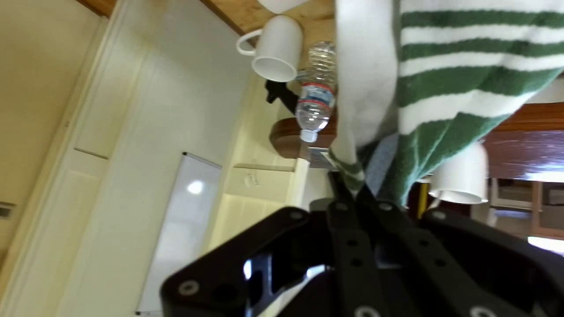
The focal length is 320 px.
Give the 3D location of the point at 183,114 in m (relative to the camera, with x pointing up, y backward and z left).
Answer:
(0.255, -1.805, 0.563)

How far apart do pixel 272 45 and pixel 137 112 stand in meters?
1.272

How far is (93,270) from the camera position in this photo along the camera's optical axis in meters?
1.449

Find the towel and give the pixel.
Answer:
[471,57]

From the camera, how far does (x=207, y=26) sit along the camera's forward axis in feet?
6.313

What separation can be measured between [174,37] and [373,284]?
1.925 metres

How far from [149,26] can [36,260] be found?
1187 millimetres

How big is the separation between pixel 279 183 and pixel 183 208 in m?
1.073

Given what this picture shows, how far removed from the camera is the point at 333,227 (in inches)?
4.22

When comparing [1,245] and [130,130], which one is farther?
[1,245]

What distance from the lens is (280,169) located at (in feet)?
2.995

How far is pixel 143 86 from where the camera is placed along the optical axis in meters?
1.634

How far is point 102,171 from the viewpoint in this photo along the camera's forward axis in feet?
4.869

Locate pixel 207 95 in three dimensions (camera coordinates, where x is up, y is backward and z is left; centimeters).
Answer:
(38.6, -193.2, 45.8)

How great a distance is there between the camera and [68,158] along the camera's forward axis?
1.382 metres

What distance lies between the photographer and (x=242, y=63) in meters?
2.136

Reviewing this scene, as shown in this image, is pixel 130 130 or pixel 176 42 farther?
pixel 176 42
